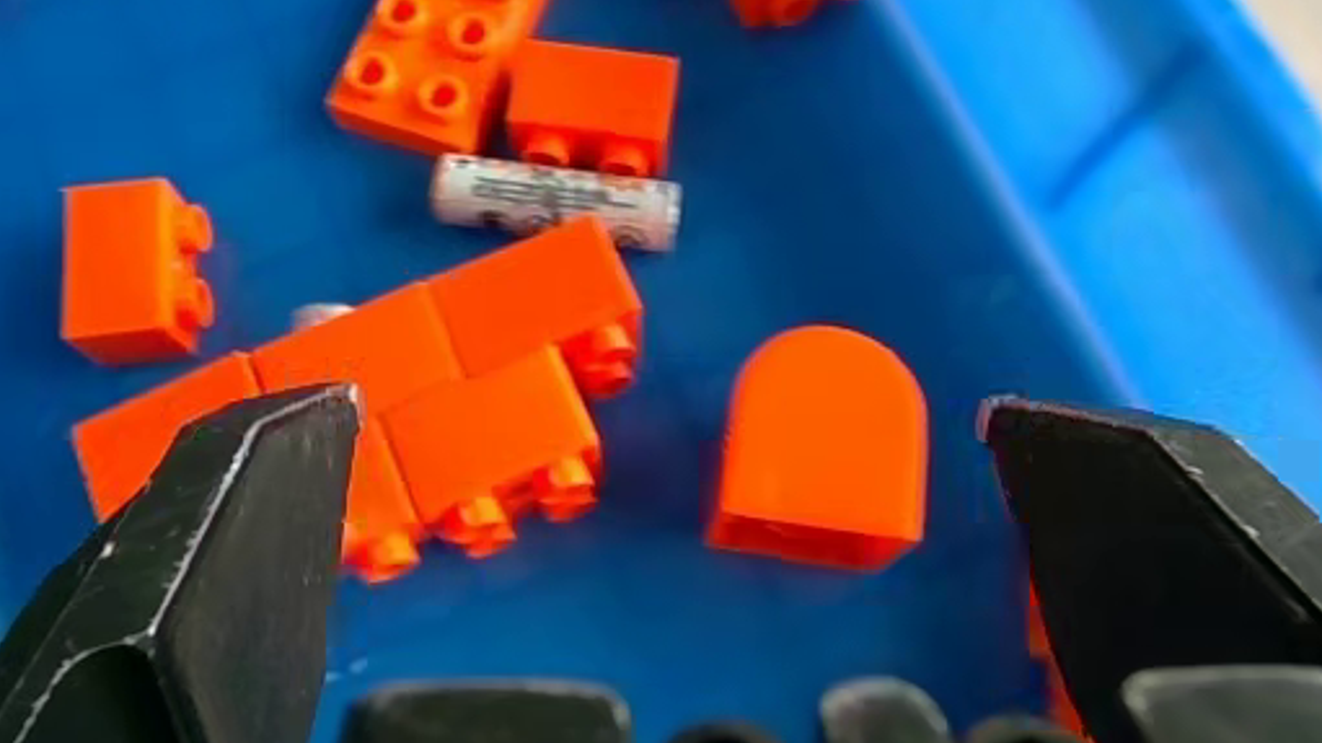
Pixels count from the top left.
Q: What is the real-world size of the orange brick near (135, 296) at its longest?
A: About 32 millimeters
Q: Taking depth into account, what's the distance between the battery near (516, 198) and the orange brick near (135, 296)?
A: About 67 millimeters
